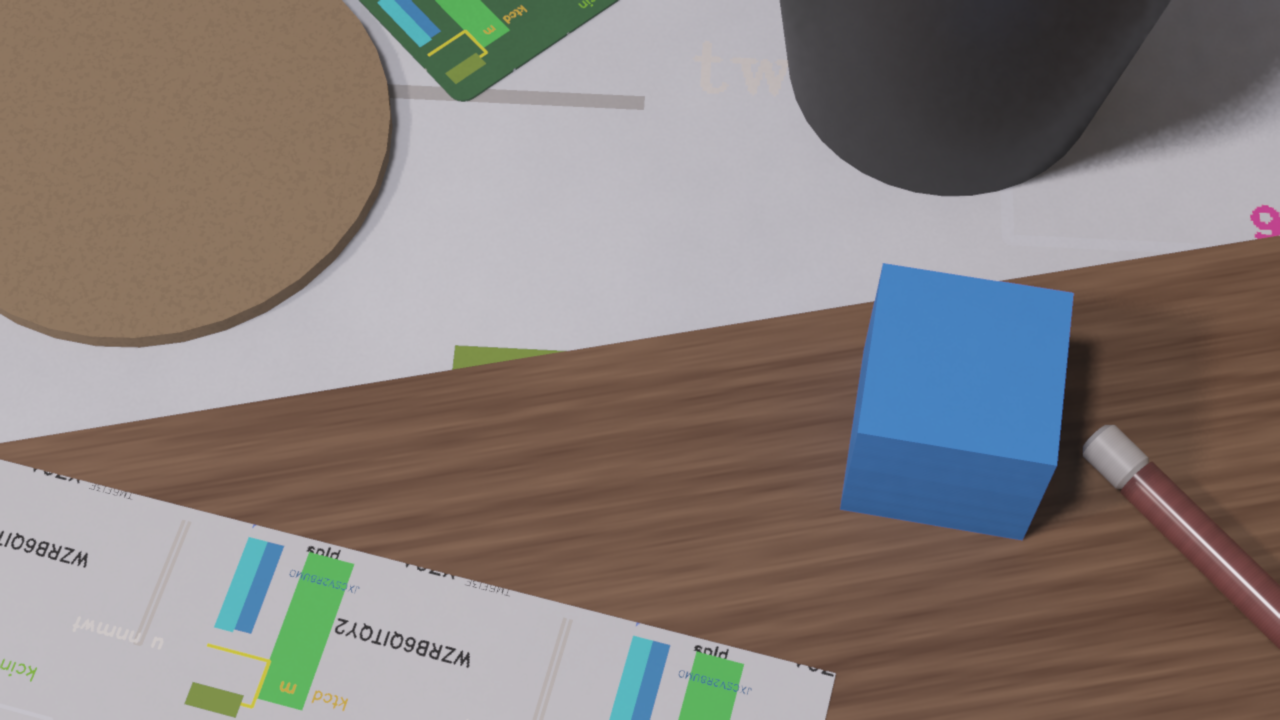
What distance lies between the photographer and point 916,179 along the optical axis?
377 mm

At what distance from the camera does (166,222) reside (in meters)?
0.376

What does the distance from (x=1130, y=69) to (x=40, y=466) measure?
22.6cm

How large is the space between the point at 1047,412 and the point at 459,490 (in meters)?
0.105

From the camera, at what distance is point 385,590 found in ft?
1.131

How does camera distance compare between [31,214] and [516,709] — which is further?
[31,214]

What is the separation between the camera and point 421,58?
397 millimetres

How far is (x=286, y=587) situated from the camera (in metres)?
0.345

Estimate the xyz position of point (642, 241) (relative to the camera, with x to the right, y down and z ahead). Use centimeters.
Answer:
(0.0, -2.3, 37.8)

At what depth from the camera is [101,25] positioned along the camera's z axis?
0.397 meters

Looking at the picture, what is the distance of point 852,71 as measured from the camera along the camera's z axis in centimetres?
35.1

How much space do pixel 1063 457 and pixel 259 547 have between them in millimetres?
146

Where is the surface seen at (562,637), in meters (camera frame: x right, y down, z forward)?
(-0.013, 0.048, 0.341)

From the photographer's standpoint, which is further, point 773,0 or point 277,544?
point 773,0

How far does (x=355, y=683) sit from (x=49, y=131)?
0.130 meters

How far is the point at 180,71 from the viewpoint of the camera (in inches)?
15.41

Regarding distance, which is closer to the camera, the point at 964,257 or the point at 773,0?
the point at 964,257
